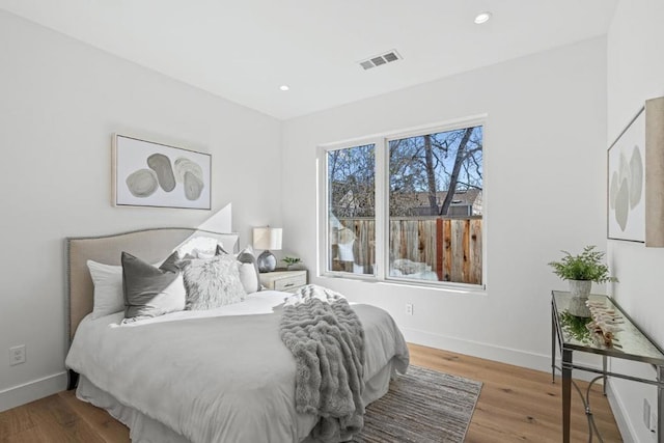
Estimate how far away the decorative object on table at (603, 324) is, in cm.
162.9
